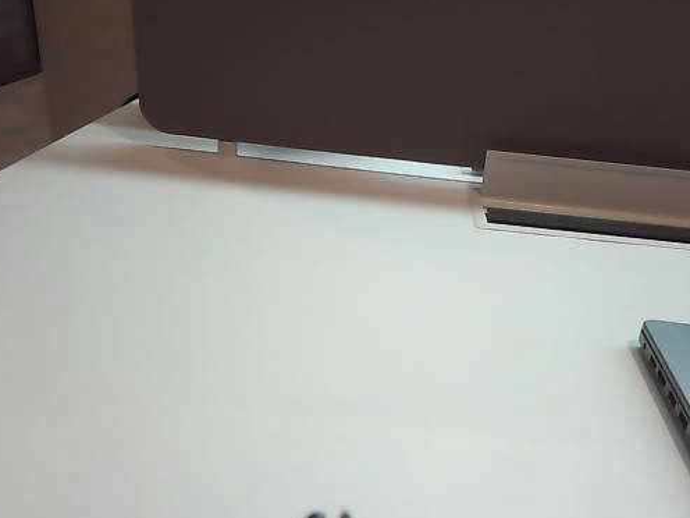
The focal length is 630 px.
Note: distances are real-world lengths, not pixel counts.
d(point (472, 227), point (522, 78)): 7.6 in
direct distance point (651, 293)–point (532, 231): 5.8 in
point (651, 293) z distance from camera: 21.3 in
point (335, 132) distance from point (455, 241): 9.3 in
